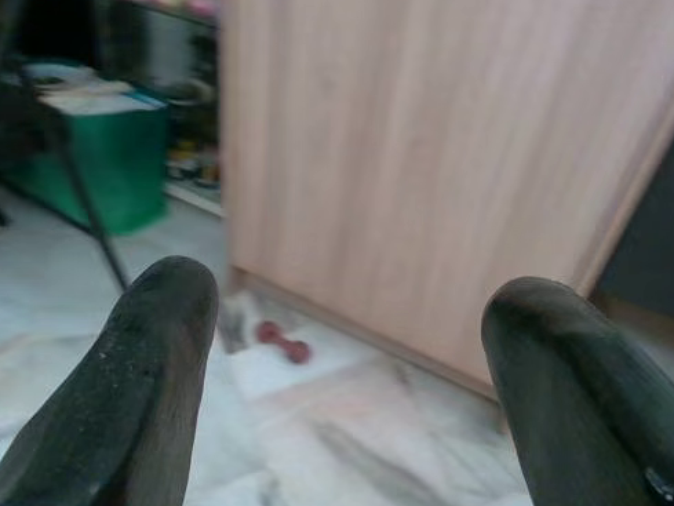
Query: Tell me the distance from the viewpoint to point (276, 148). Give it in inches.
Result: approximately 33.5 inches
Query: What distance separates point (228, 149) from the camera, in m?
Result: approximately 0.897 meters
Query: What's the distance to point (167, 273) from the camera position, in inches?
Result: approximately 3.7 inches
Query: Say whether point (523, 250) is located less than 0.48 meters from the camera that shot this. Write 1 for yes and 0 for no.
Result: 0
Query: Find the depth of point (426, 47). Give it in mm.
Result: approximately 670 millimeters
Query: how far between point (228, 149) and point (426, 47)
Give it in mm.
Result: approximately 370 millimeters
